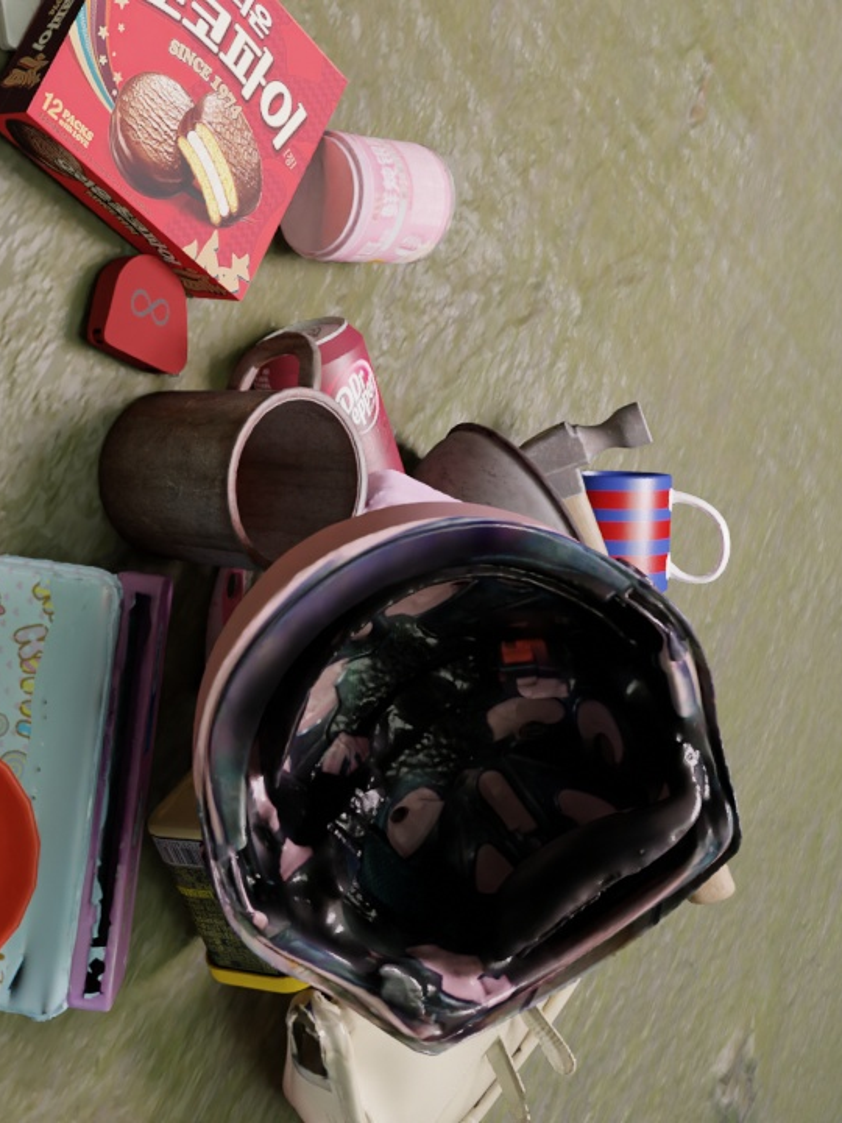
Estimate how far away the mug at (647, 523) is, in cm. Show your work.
Edge pixels: (583, 473), (723, 573)
True size ~ 11.3 cm
Size in the image = sqrt((723 - 583)**2 + (573 - 473)**2) = 172 px
Focal length ~ 1430 px
Depth = focal length * true size / size in the image = 1430 * 11.3 / 172 = 93.9 cm
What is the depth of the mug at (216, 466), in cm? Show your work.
Edge pixels: (112, 526), (349, 414)
True size ~ 13.0 cm
Size in the image = sqrt((349 - 112)**2 + (526 - 414)**2) = 262 px
Depth = focal length * true size / size in the image = 1430 * 13.0 / 262 = 71.0 cm
